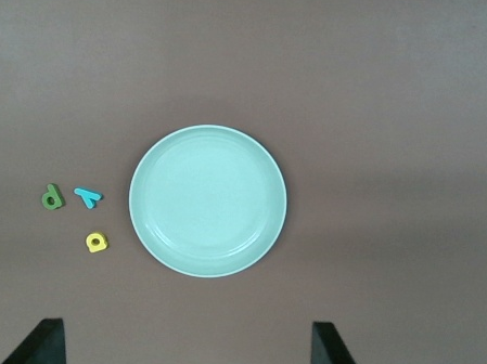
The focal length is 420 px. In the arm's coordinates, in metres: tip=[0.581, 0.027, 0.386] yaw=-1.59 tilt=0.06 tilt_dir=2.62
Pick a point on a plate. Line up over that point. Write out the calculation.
Plate: pixel (208, 192)
Where the gripper would land: (216, 174)
Gap right in the image ~ -0.011 m
Gap up in the image ~ -0.024 m
Image right, in the arm's axes = (cos(yaw), sin(yaw)) = (cos(-1.59), sin(-1.59)) = (-0.019, -1.000)
Image up, in the arm's axes = (-sin(yaw), cos(yaw)) = (1.000, -0.019)
Move = gap right * image right + gap up * image up = -0.011 * (-0.019, -1.000) + (-0.024) * (1.000, -0.019) = (-0.024, 0.011) m
Goal = tip + move = (0.581, 0.027) + (-0.024, 0.011) = (0.557, 0.038) m
Distance to move = sqrt((-0.024)**2 + 0.011**2) = 0.026 m
Lined up to begin with (within 0.02 m)? 0.026 >= 0.02, so no
